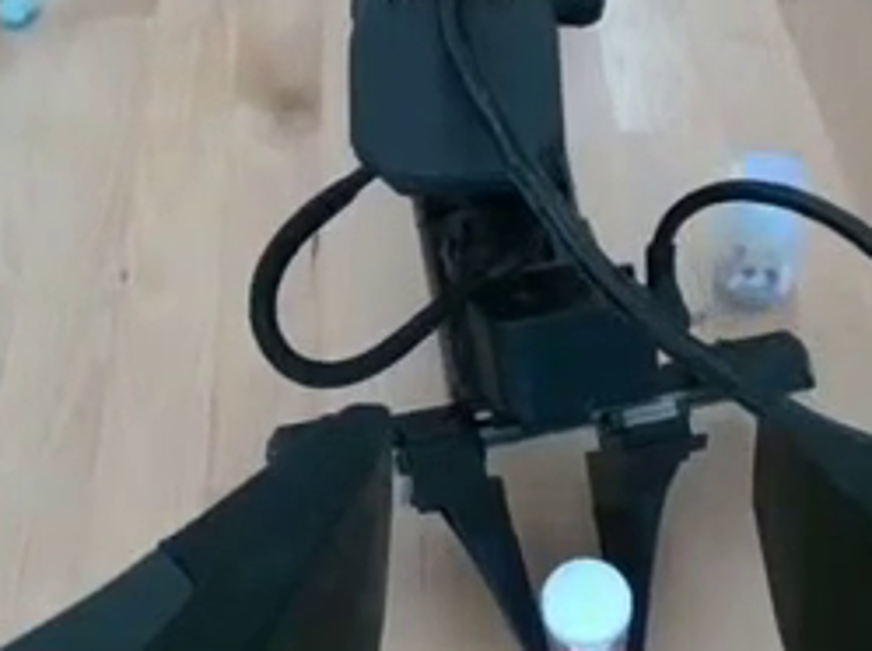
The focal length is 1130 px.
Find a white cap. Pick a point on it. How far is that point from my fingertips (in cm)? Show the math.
Where the fingertips would meet: at (575, 452), depth ≈ 10.9 cm
White cap: at (586, 589), depth ≈ 34.6 cm
Forward = object depth − fingertip depth = 34.6 − 10.9 = 23.7 cm
Right of the fingertips ≈ 2.6 cm
Down from the fingertips ≈ 8.3 cm
Distance = √(forward² + right² + down²) = √(23.7² + 2.6² + 8.3²) = 25.2 cm
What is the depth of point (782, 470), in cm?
9.8
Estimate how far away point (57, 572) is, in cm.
42.6
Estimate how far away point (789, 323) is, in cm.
46.2
